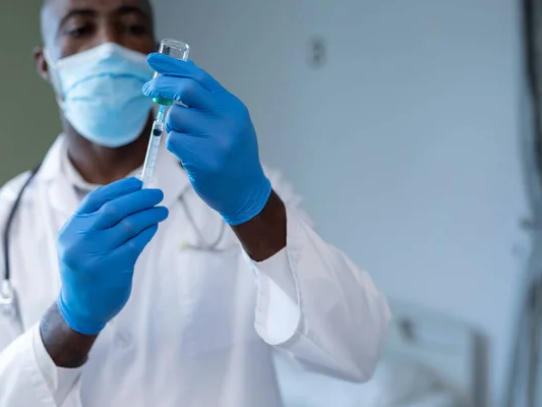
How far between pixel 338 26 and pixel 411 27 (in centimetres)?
34

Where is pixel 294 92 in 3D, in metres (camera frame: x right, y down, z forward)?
(0.10, -0.48, 2.46)

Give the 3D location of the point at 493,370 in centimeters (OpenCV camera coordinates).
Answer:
(75, 57, 194)

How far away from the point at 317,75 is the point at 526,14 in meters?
0.90

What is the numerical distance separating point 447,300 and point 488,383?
11.8 inches

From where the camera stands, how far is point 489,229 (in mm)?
1913

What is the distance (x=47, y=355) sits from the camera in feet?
2.50

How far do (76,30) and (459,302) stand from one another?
156cm

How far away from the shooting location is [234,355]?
3.12ft

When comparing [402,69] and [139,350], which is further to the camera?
[402,69]

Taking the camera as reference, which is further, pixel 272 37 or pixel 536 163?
pixel 272 37

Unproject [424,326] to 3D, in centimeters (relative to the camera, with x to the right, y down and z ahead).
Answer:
(56, 44, 207)

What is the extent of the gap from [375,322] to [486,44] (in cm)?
131

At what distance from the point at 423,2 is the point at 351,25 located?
310 millimetres

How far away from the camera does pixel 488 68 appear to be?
6.15 ft

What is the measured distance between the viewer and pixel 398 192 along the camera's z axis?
7.02ft

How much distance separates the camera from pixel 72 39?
1004mm

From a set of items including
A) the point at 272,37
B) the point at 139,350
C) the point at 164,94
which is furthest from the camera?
the point at 272,37

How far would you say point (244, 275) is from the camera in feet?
3.22

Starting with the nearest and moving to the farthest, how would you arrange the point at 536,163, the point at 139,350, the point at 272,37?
the point at 139,350 < the point at 536,163 < the point at 272,37

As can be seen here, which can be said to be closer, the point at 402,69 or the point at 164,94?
the point at 164,94

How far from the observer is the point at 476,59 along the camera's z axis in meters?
1.90

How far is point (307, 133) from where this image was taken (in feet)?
8.01
